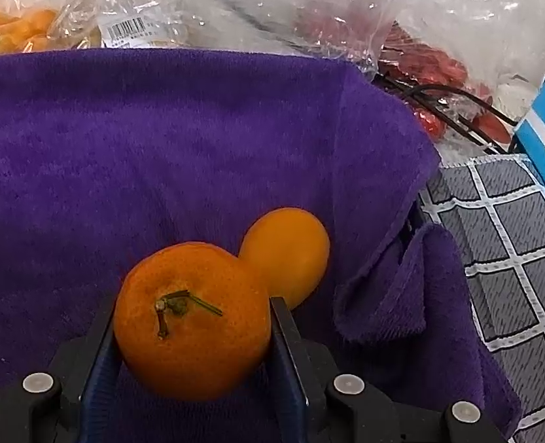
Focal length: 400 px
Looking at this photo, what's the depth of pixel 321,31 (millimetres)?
228 mm.
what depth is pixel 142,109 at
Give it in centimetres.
21.4 cm.
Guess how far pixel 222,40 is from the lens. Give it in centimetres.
22.0 cm.
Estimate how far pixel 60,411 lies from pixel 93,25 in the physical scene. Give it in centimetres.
22.6 cm.
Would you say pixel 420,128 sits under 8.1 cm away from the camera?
Nope.
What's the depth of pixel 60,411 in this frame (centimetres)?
6.6 cm.
